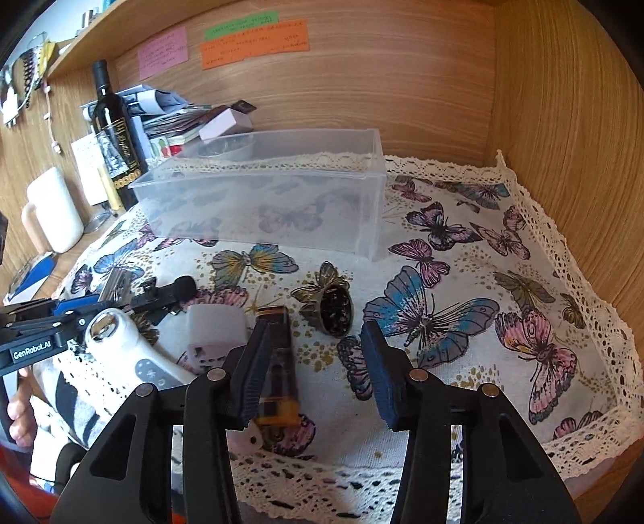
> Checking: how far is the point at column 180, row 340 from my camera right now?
152 millimetres
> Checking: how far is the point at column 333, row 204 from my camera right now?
180 millimetres
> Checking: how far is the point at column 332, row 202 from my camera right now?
178 millimetres
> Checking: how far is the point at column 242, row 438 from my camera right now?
94 millimetres
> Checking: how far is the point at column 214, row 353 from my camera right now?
119 millimetres
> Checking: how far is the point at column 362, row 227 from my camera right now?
188 millimetres
